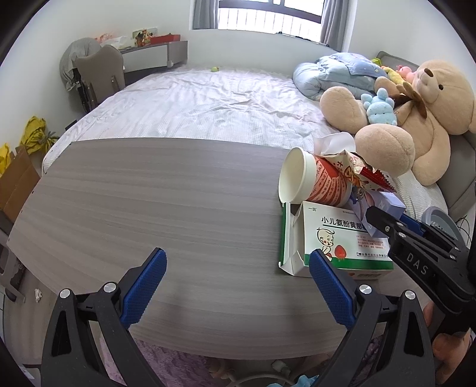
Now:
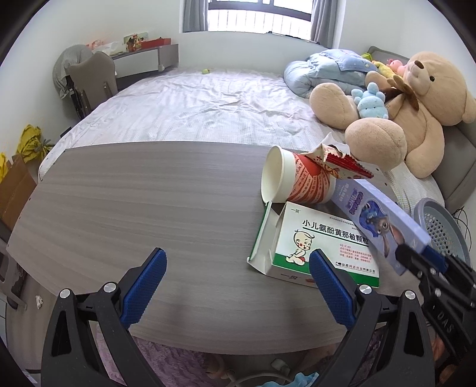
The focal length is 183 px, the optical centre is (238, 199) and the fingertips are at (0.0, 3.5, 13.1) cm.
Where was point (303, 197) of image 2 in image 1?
[322, 198]
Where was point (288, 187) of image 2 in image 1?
[309, 187]
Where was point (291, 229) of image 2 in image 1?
[314, 228]
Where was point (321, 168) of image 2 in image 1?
[339, 172]
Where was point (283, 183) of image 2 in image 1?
[305, 184]
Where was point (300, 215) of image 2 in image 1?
[319, 214]
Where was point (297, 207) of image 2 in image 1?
[317, 207]
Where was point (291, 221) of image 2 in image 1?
[312, 220]
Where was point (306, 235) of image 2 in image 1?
[327, 232]
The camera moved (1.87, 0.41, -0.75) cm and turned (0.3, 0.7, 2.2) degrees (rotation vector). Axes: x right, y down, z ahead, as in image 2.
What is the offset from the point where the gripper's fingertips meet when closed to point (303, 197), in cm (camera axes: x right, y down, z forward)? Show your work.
Same point in image 1: (322, 198)
Lens distortion: too large to triangulate
Depth ≈ 20.1 cm
Right of the camera ≈ 7.5 cm
Down from the camera ≈ -0.3 cm
From the fingertips = (right, down, depth) - fingertips = (7.5, -0.3, 20.1) - (0.0, 3.5, 13.1) = (7.5, -3.8, 7.0) cm
Between the fingers? no
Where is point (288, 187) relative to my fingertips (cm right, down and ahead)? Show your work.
Same point in image 1: (309, 187)
Lens distortion: too large to triangulate
Depth ≈ 19.0 cm
Right of the camera ≈ 5.4 cm
Down from the camera ≈ -1.3 cm
From the fingertips = (right, down, depth) - fingertips = (5.4, -1.3, 19.0) - (0.0, 3.5, 13.1) = (5.4, -4.8, 5.9) cm
Between the fingers? no
